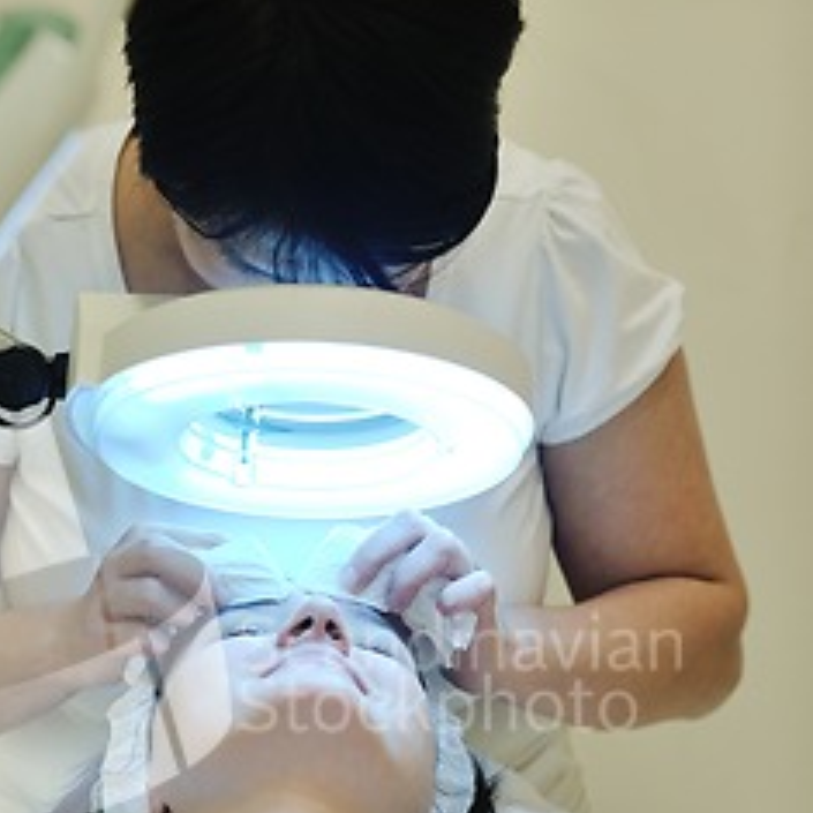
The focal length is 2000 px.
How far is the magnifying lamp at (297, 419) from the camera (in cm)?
115.5
